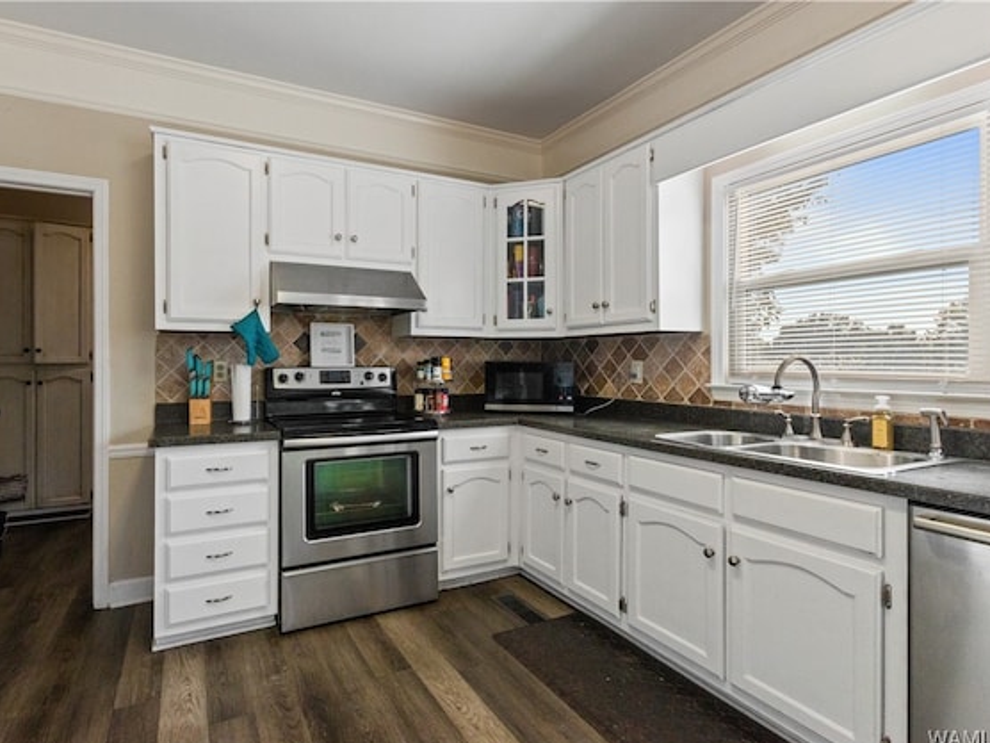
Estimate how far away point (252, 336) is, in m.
2.62
